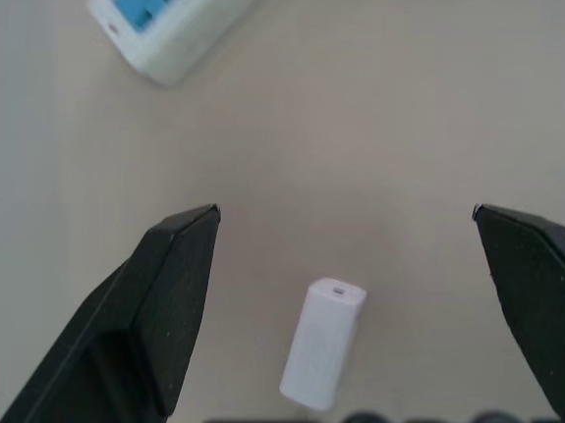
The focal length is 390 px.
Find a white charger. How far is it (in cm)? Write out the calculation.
Pixel: (325, 344)
Endpoints: (293, 335), (348, 351)
Apparent size = sqrt((348 - 293)^2 + (351 - 335)^2) = 57 px
True size: about 2.3 cm
Distance from the camera = focal length * true size / apparent size = 390 * 2.3 / 57 = 15.7 cm
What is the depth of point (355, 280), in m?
0.175
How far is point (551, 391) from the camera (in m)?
0.072
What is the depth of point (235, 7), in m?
0.215
